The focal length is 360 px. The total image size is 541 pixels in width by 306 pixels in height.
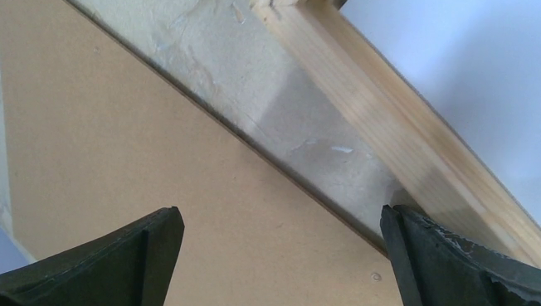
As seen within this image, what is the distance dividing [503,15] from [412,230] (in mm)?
75

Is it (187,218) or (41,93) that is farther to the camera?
(41,93)

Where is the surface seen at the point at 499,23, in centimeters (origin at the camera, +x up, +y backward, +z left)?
(4.0, -10.3, -7.1)

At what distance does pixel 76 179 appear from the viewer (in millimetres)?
293

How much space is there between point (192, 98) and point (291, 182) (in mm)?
69

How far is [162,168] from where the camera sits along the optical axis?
0.225 m

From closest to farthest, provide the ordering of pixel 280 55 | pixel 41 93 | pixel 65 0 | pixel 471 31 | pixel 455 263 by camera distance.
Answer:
pixel 455 263 < pixel 471 31 < pixel 280 55 < pixel 65 0 < pixel 41 93

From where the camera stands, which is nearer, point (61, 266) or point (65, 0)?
point (61, 266)

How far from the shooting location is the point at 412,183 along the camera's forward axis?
0.118 m

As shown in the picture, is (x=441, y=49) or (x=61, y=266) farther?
(x=441, y=49)

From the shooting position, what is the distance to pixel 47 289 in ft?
0.251

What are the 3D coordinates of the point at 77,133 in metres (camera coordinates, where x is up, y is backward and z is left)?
(0.013, -0.265, 0.136)

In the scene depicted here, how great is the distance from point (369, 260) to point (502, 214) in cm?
6.8

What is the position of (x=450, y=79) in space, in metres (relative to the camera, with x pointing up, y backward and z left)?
(0.025, -0.116, -0.062)

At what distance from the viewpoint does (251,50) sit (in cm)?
15.9

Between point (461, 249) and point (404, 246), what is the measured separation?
38mm

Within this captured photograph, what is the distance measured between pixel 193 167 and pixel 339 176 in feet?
0.293

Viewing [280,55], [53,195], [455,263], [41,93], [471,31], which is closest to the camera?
[455,263]

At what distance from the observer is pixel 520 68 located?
4.11 inches

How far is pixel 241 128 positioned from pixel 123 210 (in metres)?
0.140

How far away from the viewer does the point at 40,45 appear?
9.61 inches

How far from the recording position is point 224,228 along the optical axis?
0.701 feet

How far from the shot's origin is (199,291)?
25.6cm
